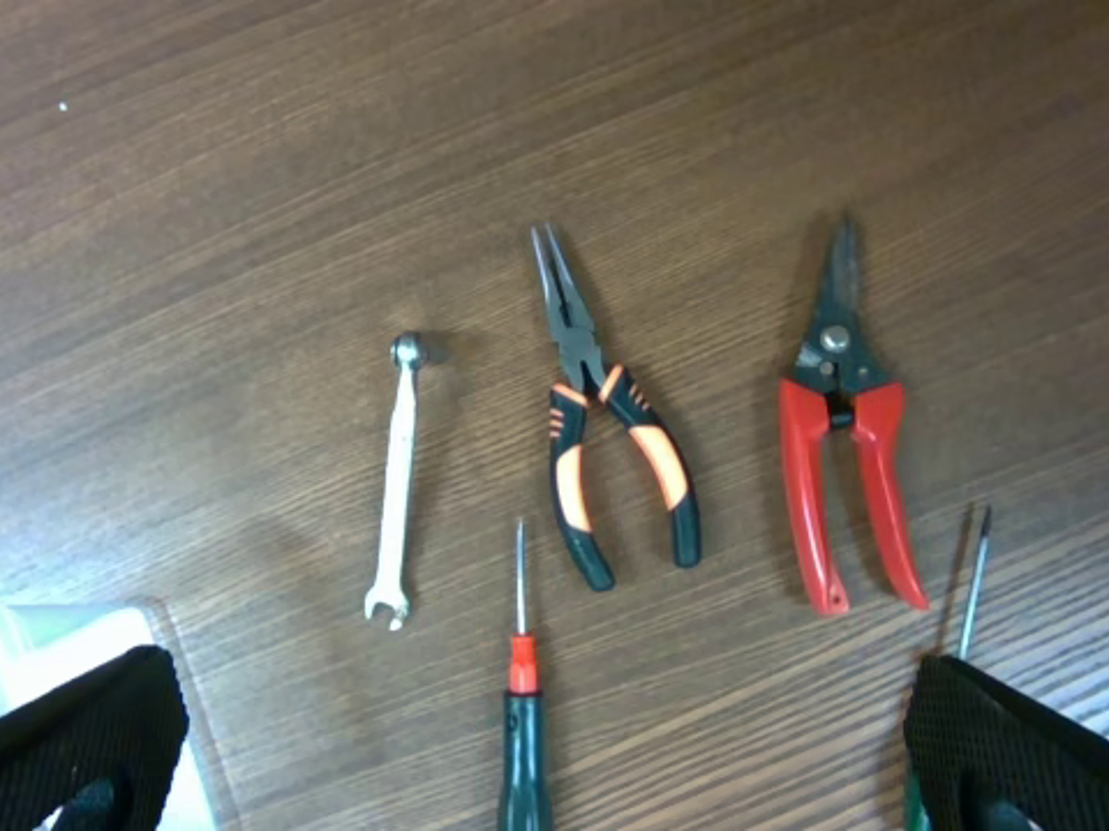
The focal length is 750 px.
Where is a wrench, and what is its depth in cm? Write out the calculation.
Pixel: (407, 354)
Edges: (387, 605), (405, 333)
Apparent size = √((405 − 387)² + (605 − 333)²) = 273 px
Physical size ≈ 11.9 cm
Depth = focal length × physical size ÷ apparent size = 750 × 11.9 ÷ 273 = 32.7 cm
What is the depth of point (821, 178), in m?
0.349
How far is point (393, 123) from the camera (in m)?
0.374
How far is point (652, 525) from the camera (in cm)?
33.1
